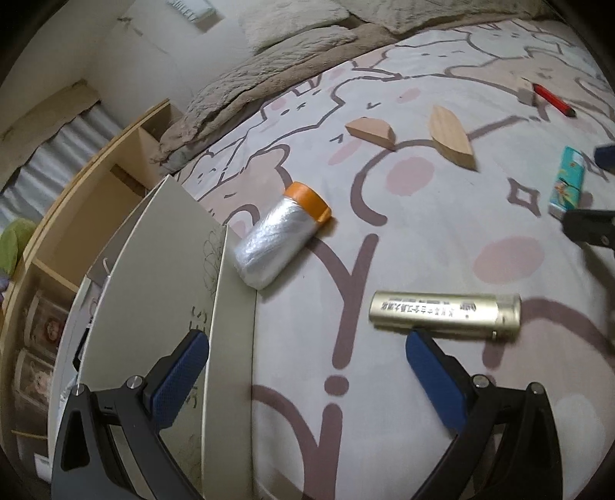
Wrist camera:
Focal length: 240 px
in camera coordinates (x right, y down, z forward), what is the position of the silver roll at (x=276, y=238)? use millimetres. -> (-21, -19, 173)
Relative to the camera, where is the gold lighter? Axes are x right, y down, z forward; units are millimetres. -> (78, 24, 86)
